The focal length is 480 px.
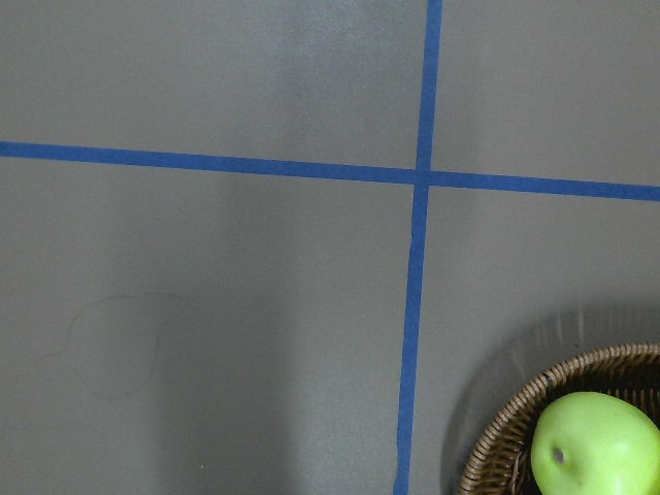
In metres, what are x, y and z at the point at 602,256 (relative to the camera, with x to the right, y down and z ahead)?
(0.185, 0.007, 0.323)

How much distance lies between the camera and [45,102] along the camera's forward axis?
320mm

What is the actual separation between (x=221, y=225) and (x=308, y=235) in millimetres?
59

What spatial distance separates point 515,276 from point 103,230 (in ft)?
0.917

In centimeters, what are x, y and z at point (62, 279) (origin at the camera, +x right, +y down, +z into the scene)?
(-18.0, 2.3, 31.9)

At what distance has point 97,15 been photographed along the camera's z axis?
1.051 feet

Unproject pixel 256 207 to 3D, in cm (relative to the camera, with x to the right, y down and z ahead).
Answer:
(-5.0, -2.6, 32.1)

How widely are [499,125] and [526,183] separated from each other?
43 millimetres

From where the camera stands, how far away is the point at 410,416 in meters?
0.321

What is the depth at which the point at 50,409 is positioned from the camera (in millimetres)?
319

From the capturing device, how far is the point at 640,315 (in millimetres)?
323

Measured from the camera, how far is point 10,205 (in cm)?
31.9

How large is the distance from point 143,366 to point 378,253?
0.176 m

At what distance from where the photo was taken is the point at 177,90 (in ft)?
1.052

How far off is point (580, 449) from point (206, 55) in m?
0.333

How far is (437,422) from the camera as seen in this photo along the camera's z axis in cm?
32.1

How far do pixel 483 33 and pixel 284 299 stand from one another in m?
0.226

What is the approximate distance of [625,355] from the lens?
28.5 cm
